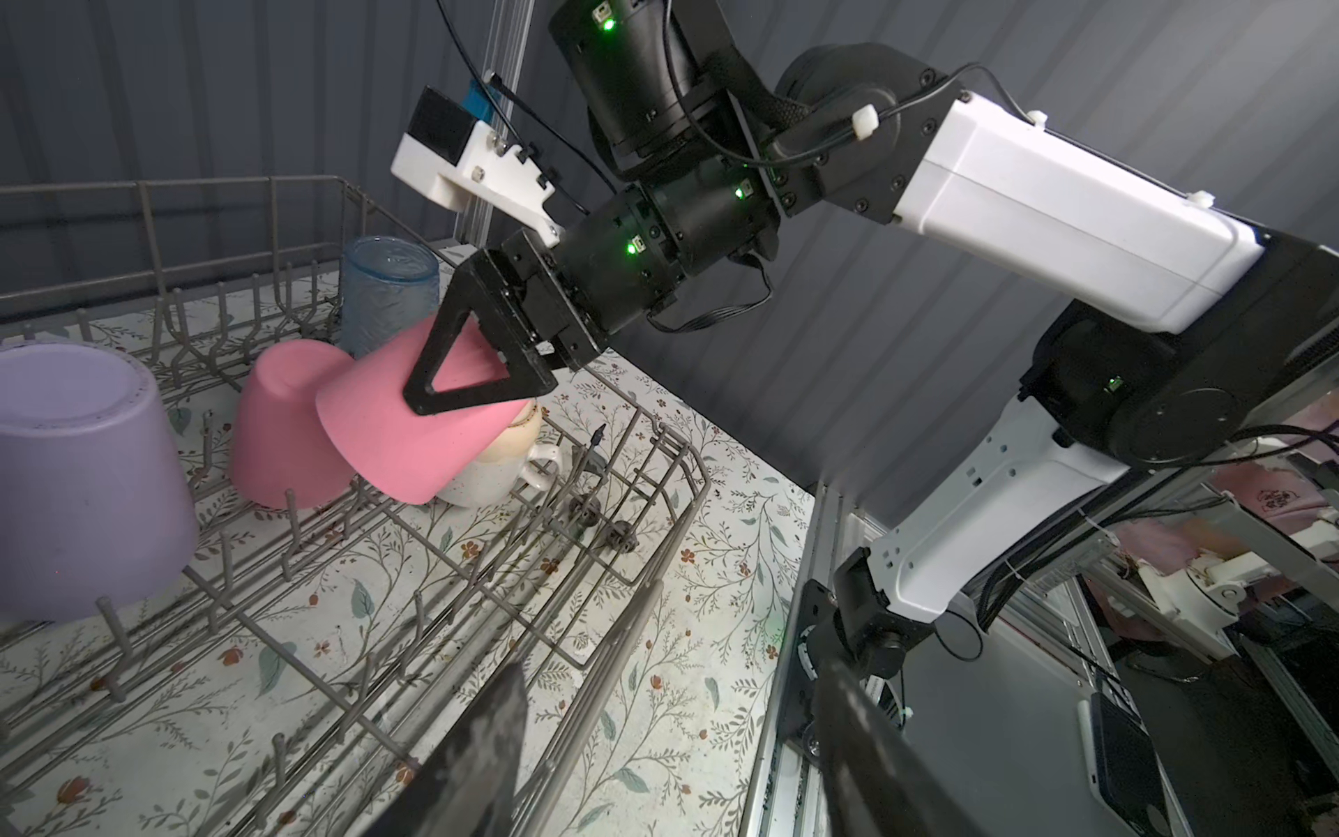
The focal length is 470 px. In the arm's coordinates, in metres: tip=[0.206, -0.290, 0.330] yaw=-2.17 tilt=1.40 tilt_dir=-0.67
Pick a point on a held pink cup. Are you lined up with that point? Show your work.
Held pink cup: at (413, 441)
Spot straight below the gripper: below the image
Error right in the image ≈ -0.098 m
Error up in the image ≈ 0.149 m
Image right, in the arm's axes = (cos(yaw), sin(yaw)) = (cos(-2.17), sin(-2.17)) = (-0.564, -0.826)
Image up, in the arm's axes = (-sin(yaw), cos(yaw)) = (0.826, -0.564)
Move = error right · image right + error up · image up = -0.098 · (-0.564, -0.826) + 0.149 · (0.826, -0.564) = (0.178, -0.003) m
Goal = tip + move = (0.206, -0.290) + (0.178, -0.003) = (0.384, -0.293) m
Length of the move = √(0.178² + (-0.003)²) = 0.178 m
Lined up (within 0.02 m)? 0.178 ≥ 0.02, so no
